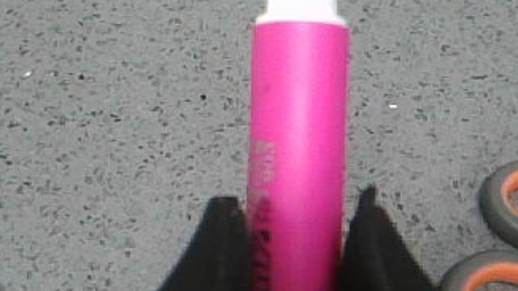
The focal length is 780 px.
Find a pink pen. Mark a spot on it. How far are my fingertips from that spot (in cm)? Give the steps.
Where the fingertips would meet: pixel (296, 261), depth ≈ 11.6 cm
Pink pen: pixel (301, 37), depth ≈ 10.8 cm
Forward = object depth − fingertip depth = 10.8 − 11.6 = -0.8 cm
Right of the fingertips ≈ 0.1 cm
Down from the fingertips ≈ -3.3 cm
Straight-line distance = √(forward² + right² + down²) = √((-0.8)² + 0.1² + (-3.3)²) = 3.4 cm
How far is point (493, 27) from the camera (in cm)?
31.2
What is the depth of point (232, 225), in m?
0.10
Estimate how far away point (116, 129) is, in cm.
27.3
